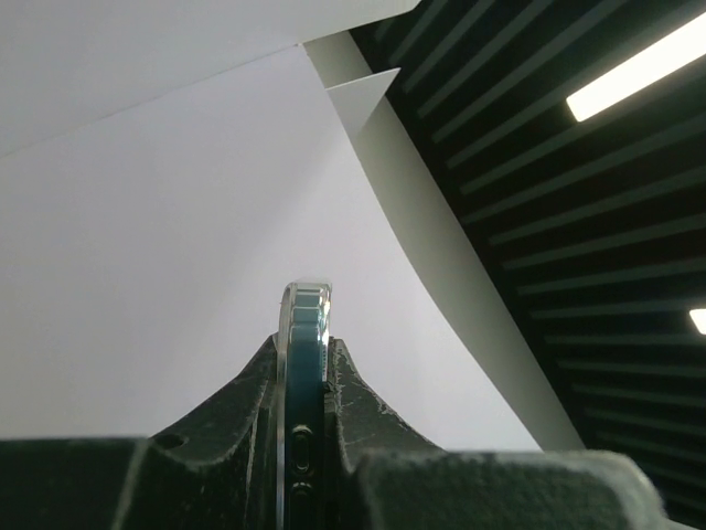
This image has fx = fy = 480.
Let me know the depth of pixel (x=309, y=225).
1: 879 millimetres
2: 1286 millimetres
1
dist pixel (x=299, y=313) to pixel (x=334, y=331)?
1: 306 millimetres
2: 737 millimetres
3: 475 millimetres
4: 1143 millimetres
2
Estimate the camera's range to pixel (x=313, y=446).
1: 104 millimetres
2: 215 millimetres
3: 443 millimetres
1
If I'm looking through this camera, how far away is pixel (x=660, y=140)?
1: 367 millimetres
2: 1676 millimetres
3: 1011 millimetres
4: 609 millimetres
2
